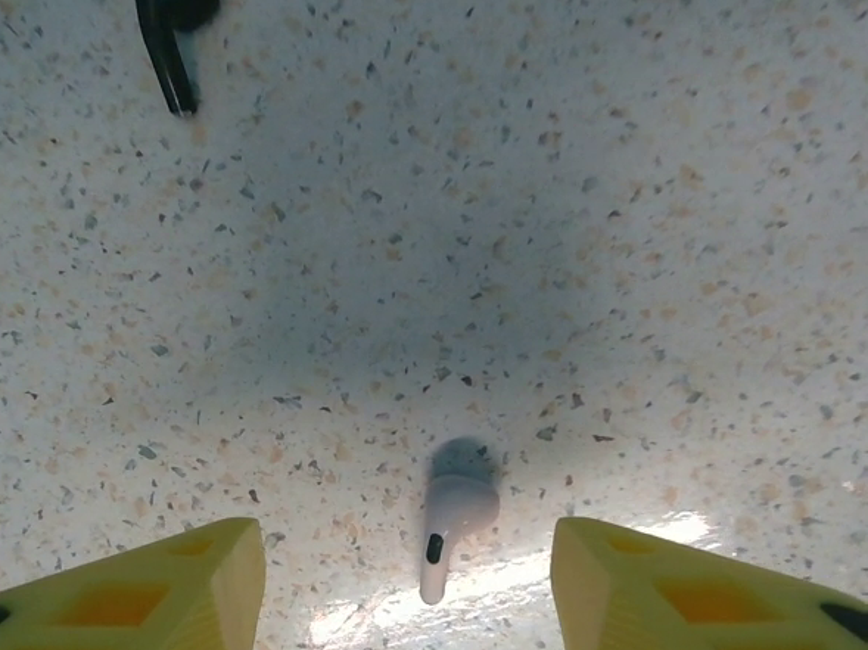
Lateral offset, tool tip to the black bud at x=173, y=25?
left: 5.0 centimetres
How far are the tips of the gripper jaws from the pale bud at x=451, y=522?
3.5 centimetres
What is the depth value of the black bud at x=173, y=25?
12.2 centimetres
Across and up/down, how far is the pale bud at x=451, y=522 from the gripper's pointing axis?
right: 1.0 centimetres / down: 2.1 centimetres
